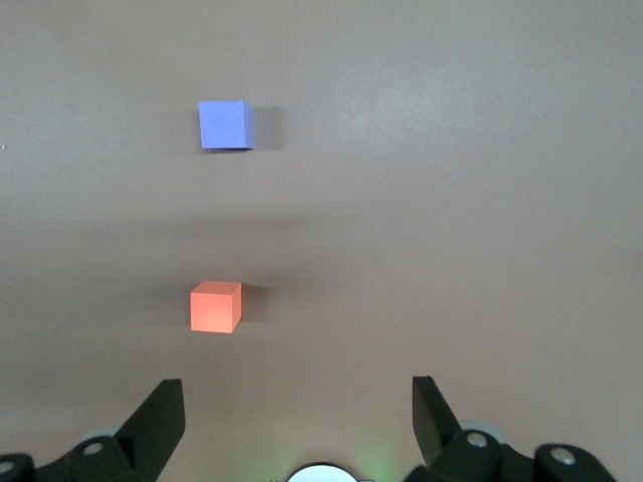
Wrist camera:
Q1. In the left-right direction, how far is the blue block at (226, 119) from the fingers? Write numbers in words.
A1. eleven centimetres left

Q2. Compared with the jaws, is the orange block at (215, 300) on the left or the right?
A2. left

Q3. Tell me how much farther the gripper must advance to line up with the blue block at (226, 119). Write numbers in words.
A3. thirty-seven centimetres

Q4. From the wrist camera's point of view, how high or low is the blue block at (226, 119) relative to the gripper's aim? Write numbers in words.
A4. eighteen centimetres up

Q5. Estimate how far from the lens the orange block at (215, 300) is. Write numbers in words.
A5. fifty-seven centimetres

